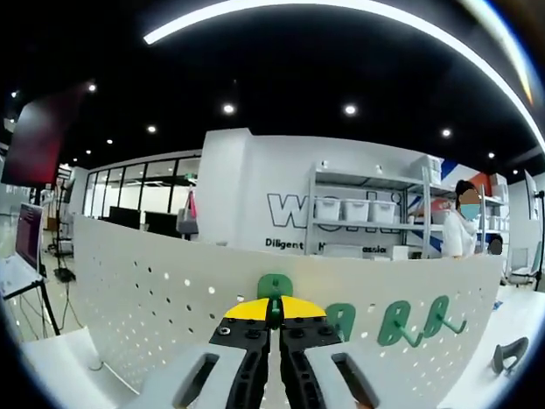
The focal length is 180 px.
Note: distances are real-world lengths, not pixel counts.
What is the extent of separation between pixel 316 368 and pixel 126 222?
9.744ft

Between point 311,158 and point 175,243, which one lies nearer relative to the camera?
point 175,243

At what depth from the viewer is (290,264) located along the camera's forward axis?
126 mm

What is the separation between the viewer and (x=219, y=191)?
250.4cm

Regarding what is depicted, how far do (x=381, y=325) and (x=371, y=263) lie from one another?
0.189 ft

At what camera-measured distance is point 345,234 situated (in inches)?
93.04

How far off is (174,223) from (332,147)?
117.44 inches

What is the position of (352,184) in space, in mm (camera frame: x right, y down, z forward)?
(1077, -280, 2341)

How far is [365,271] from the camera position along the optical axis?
0.116 metres

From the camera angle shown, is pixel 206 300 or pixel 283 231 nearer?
pixel 206 300

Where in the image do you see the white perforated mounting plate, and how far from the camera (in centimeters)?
(141, 285), 15.0 centimeters

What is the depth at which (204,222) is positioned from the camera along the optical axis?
2467mm

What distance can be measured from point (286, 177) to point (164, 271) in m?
2.567

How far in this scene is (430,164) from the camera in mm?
1806

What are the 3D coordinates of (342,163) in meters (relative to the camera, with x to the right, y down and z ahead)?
(1.035, -0.618, 2.568)

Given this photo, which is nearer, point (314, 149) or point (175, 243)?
point (175, 243)

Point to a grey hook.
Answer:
(510, 353)

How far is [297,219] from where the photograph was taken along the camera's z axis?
2534mm

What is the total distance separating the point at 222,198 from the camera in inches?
97.58
